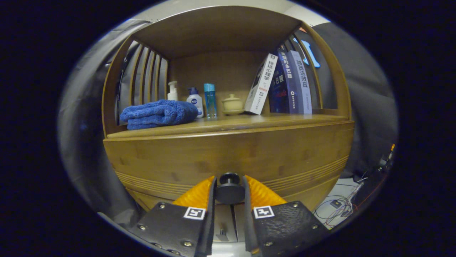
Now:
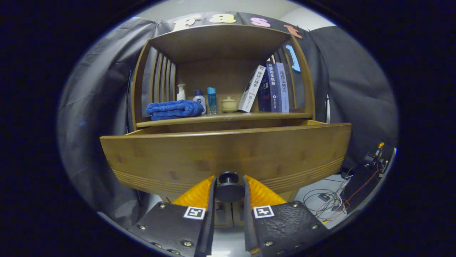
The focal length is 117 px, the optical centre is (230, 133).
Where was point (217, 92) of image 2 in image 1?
[217, 90]
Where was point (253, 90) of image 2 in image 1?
[264, 84]
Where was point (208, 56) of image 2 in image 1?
[204, 47]
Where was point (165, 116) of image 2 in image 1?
[141, 124]
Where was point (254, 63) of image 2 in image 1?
[261, 55]
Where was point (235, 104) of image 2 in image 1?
[240, 103]
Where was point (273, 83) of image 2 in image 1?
[289, 76]
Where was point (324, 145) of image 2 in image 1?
moved
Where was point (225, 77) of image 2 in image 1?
[227, 72]
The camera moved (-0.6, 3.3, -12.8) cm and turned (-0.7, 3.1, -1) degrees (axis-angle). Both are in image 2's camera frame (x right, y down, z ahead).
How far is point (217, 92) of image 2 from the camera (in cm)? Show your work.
Same point in image 1: (217, 90)
Lens distortion: too large to triangulate
Depth ≈ 60.3 cm
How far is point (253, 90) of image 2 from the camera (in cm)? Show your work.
Same point in image 1: (264, 84)
Lens distortion: too large to triangulate
Depth ≈ 43.8 cm
